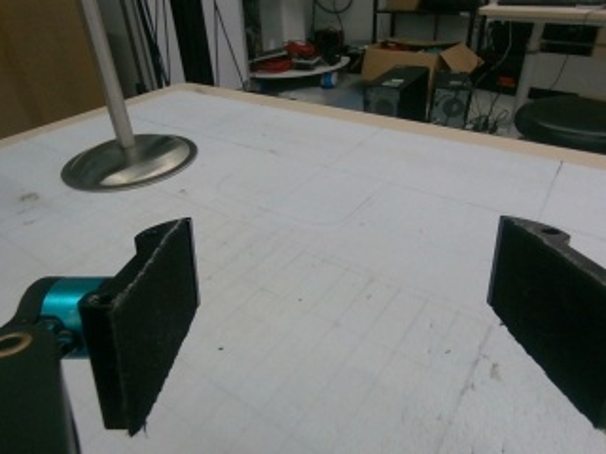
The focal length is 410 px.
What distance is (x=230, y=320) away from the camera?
256mm

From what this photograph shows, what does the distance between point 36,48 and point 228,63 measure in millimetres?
1117

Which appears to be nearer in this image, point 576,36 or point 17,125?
point 17,125

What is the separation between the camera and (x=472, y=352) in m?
0.23

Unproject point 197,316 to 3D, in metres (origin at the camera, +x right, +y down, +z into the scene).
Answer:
(-0.067, 0.057, 0.260)

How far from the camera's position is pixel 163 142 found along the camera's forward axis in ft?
1.61

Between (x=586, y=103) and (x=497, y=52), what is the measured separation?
5.507ft

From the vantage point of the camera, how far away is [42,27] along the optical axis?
1536 mm

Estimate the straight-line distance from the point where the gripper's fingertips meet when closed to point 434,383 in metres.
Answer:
0.14

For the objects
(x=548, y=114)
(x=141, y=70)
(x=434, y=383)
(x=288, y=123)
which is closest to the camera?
(x=434, y=383)

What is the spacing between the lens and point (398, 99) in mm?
1712

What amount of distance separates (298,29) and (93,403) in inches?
133.72

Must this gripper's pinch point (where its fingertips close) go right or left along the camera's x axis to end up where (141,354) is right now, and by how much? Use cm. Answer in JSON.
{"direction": "left", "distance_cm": 3.7}

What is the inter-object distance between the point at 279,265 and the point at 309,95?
2.77 m

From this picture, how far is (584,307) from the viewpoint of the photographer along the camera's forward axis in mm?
74

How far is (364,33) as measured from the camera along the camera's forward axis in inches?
132.41

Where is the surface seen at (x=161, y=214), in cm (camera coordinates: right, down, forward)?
(-12.6, -1.1, 36.8)

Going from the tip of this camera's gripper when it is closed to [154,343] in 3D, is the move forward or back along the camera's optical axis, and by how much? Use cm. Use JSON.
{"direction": "back", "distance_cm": 3.4}

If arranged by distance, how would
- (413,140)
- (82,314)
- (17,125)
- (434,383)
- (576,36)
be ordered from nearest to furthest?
(82,314) → (434,383) → (413,140) → (17,125) → (576,36)

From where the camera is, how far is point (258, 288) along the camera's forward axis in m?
0.28

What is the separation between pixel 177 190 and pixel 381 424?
0.29 meters

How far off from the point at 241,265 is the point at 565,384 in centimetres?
24.1

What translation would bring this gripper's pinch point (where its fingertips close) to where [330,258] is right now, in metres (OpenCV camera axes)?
(0.012, 0.016, 0.190)

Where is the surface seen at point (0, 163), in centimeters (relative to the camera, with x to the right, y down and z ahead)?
(-35.8, -7.5, 48.2)

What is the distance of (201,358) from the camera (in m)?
0.23

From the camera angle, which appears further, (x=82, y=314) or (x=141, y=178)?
(x=141, y=178)

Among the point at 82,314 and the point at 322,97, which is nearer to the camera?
the point at 82,314
